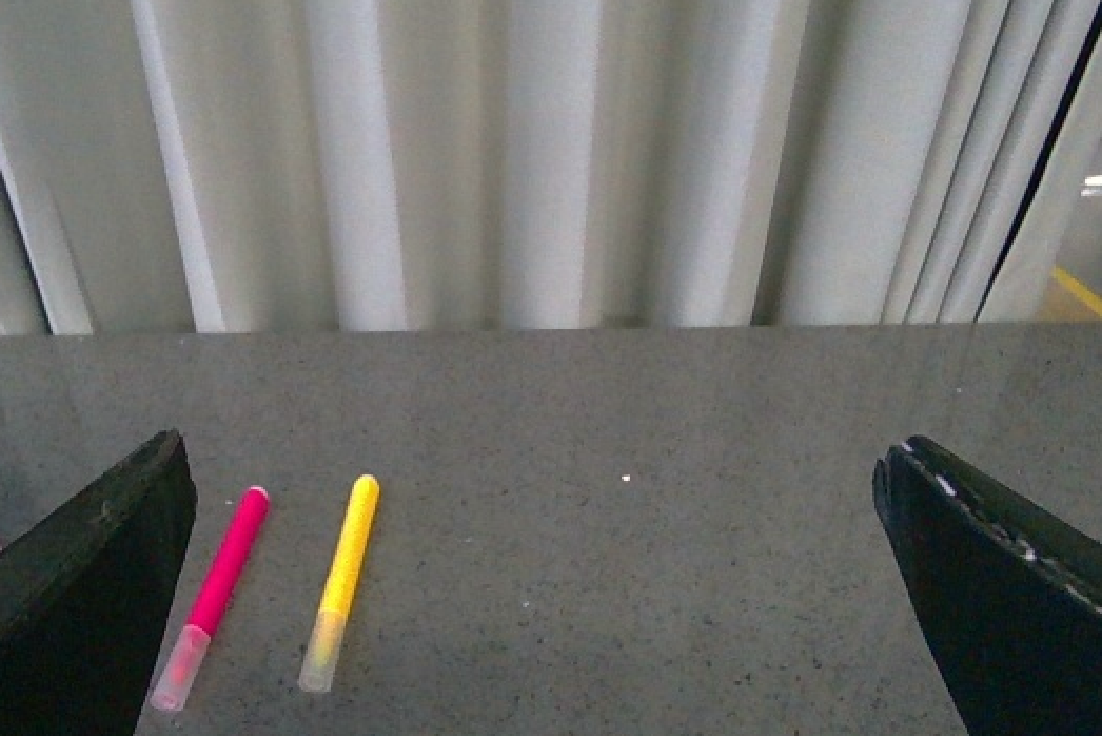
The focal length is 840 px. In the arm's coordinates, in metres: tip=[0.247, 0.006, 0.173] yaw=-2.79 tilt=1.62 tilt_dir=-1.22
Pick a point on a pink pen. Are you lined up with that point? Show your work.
Pink pen: at (215, 593)
Going straight down, the gripper lands: below the image
Gap right in the image ≈ -0.137 m
Gap up in the image ≈ 0.224 m
Image right, in the arm's axes = (cos(yaw), sin(yaw)) = (cos(-2.79), sin(-2.79)) = (-0.939, -0.344)
Image up, in the arm's axes = (-sin(yaw), cos(yaw)) = (0.344, -0.939)
Move = gap right × image right + gap up × image up = -0.137 × (-0.939, -0.344) + 0.224 × (0.344, -0.939) = (0.206, -0.163) m
New position = tip + move = (0.247, 0.006) + (0.206, -0.163) = (0.453, -0.157) m
Distance to move = √(0.206² + (-0.163)²) = 0.263 m
Lined up (within 0.02 m)? 0.263 ≥ 0.02, so no
